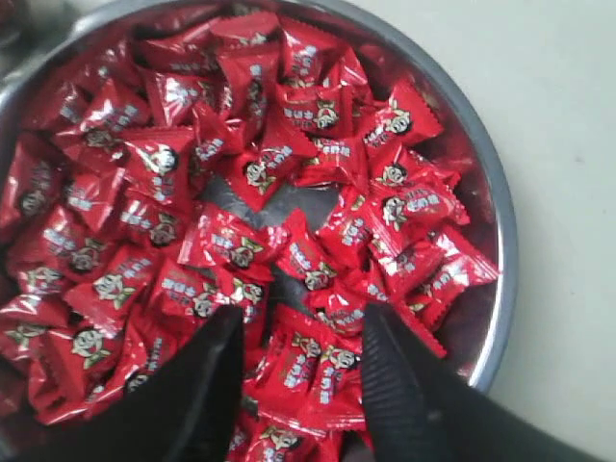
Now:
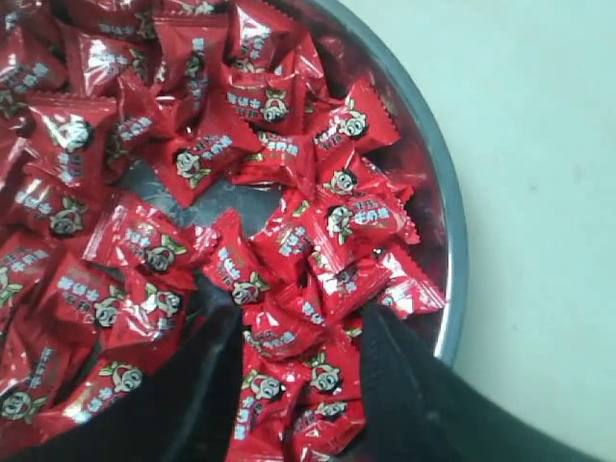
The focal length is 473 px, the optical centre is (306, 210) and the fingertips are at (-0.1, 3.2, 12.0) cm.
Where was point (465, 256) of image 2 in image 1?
[514, 231]
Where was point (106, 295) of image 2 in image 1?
[201, 290]
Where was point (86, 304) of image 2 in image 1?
[186, 299]
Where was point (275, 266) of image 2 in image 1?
[340, 255]
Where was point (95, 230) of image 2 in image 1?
[186, 238]
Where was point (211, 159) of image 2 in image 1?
[275, 167]
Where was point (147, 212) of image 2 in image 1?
[227, 218]
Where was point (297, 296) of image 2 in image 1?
[362, 279]
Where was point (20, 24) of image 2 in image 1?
[111, 76]
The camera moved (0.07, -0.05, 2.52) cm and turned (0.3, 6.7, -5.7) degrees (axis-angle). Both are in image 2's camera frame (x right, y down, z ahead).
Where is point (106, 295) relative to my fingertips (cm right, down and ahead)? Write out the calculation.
In image 1: (201, 290)
Lens distortion: small
Corrected for the turn = (201, 290) rotated by (-0.3, -6.7, 5.7) degrees = (133, 281)
Shift in x = 133 − 106 = 27 px
Pixels from centre = 133 − 306 = -173 px
Depth = (focal length × move right − pixels from centre × move ahead) ÷ shift = (473 × 0.07 − (-173) × 2.52) ÷ 27 = (33.11 − (-435.96)) ÷ 27 = 469.07 ÷ 27 = 17.4 cm
Right of the camera = (x − centre x) × depth ÷ focal length = (106 − 306) × 17.4 ÷ 473 = -7.4 cm
Down from the camera = (y − centre y) × depth ÷ focal length = (295 − 210) × 17.4 ÷ 473 = 3.1 cm
Offset = (right, down, depth) − fingertips = (-7.4, 3.1, 17.4) − (-0.1, 3.2, 12.0) = (-7.3, -0.1, 5.4) cm
If I closed now, would that point be between the fingertips? no
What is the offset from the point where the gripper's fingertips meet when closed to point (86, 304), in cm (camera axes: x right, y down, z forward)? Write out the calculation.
In image 1: (186, 299)
Lens distortion: small
Corrected for the turn = (186, 299) rotated by (-0.3, -6.7, 5.7) degrees = (116, 289)
Shift in x = 116 − 86 = 30 px
Pixels from centre = 116 − 306 = -190 px
Depth = (focal length × move right − pixels from centre × move ahead) ÷ shift = (473 × 0.07 − (-190) × 2.52) ÷ 30 = (33.11 − (-478.8)) ÷ 30 = 511.91 ÷ 30 = 17.1 cm
Right of the camera = (x − centre x) × depth ÷ focal length = (86 − 306) × 17.1 ÷ 473 = -8.0 cm
Down from the camera = (y − centre y) × depth ÷ focal length = (304 − 210) × 17.1 ÷ 473 = 3.4 cm
Offset = (right, down, depth) − fingertips = (-8.0, 3.4, 17.1) − (-0.1, 3.2, 12.0) = (-7.9, 0.2, 5.1) cm
If I closed now, would that point be between the fingertips? no
